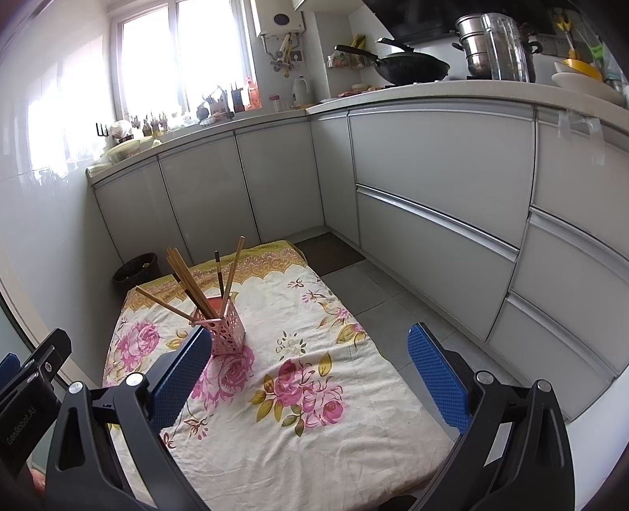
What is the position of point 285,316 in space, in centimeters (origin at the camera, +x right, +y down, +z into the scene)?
(-6.4, 13.6, 53.3)

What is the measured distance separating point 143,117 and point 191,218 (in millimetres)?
974

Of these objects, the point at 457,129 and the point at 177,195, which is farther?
the point at 177,195

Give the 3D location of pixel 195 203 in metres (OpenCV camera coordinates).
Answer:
(-0.606, -0.270, 1.129)

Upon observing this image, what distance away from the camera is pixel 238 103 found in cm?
143.4

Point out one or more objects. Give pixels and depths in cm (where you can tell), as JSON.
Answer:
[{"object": "black waste bin", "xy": [137, 271]}, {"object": "pink perforated utensil holder", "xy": [228, 332], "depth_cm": 42.1}, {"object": "dark mat", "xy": [328, 251], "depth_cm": 138.1}, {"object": "floral cloth", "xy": [315, 414], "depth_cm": 32.0}, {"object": "grey tiled floor", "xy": [378, 299], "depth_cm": 98.8}]

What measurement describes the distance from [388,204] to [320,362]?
0.66 meters

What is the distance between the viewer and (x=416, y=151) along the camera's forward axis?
0.64m

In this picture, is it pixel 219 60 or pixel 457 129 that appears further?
pixel 219 60

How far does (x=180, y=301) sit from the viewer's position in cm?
61.7

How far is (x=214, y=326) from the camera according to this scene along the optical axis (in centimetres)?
41.3

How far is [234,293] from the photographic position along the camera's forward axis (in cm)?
62.9

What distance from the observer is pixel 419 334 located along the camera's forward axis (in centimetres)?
10.1

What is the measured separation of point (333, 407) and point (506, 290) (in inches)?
20.20

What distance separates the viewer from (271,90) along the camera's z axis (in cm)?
148.2

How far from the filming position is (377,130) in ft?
2.49

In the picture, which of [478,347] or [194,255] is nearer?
[478,347]

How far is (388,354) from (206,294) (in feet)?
1.98
